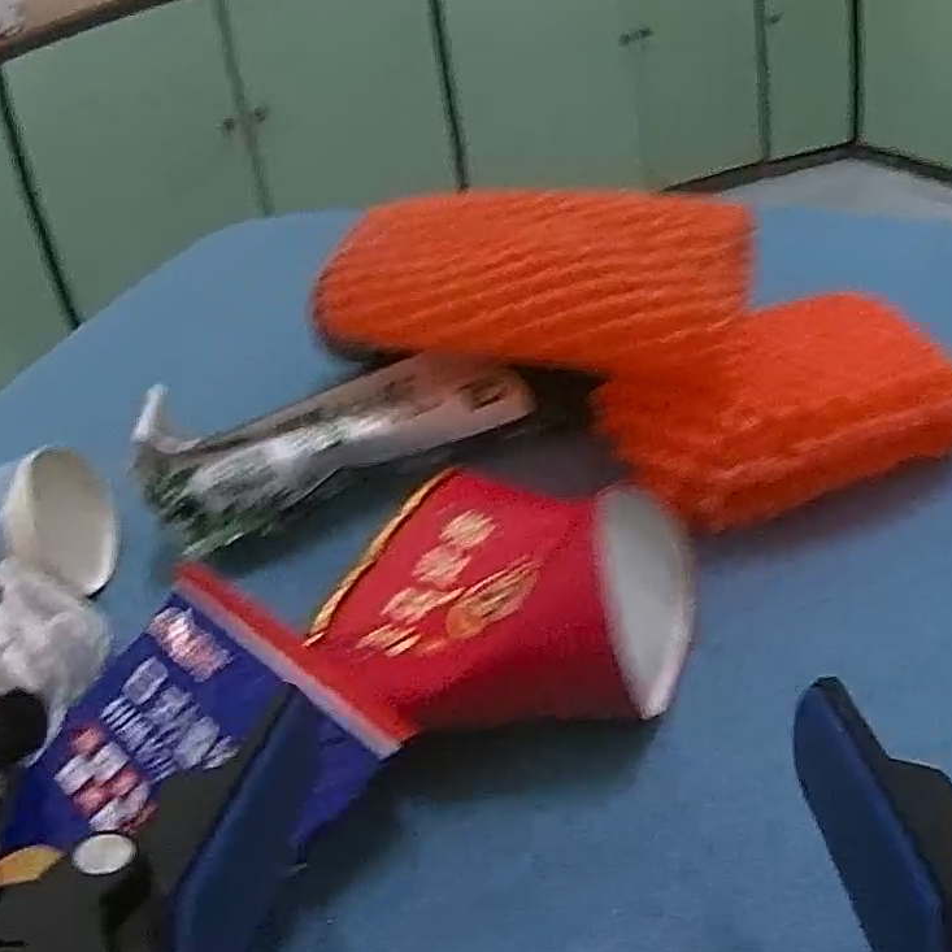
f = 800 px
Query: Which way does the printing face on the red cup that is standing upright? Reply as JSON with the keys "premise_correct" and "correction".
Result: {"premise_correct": false, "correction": "The red cup is not standing upright; it is lying on its side."}
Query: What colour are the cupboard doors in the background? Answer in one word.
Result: Green
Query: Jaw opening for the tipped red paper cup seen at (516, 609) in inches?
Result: I'd estimate 3.5 inches.
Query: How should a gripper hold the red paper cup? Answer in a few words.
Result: Gently, to avoid crushing it
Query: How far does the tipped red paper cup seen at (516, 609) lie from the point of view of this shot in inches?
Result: Maybe 6.2 inches.
